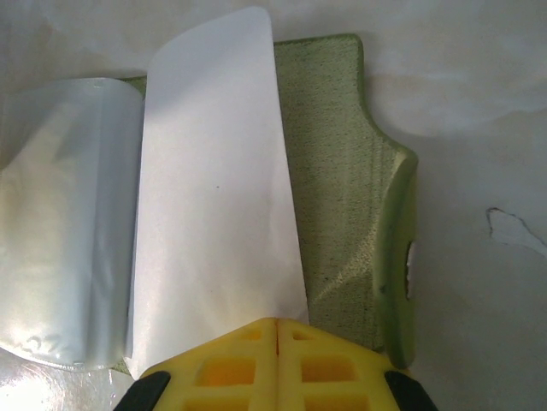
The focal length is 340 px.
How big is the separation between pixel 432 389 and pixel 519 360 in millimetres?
20

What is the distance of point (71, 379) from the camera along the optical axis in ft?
0.432

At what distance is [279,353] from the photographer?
0.233 feet

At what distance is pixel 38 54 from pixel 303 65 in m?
0.132

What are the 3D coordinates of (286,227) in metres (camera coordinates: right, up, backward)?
(0.003, -0.005, -0.087)

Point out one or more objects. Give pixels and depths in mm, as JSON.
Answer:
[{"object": "white leaf", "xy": [214, 171], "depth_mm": 96}]

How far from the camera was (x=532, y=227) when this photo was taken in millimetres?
74

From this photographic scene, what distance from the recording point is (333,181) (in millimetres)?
85

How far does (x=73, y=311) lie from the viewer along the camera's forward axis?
113 millimetres

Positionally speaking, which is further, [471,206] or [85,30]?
[85,30]

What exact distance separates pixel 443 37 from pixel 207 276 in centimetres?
8.8

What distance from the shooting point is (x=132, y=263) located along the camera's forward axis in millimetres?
116

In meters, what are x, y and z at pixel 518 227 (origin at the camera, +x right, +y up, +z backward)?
(0.055, -0.004, -0.075)

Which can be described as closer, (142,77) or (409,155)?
(409,155)

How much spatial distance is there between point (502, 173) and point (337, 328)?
2.12 inches

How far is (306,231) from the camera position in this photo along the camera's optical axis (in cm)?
8.8

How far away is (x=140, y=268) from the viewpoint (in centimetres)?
11.0

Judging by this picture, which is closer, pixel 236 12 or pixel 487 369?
pixel 487 369
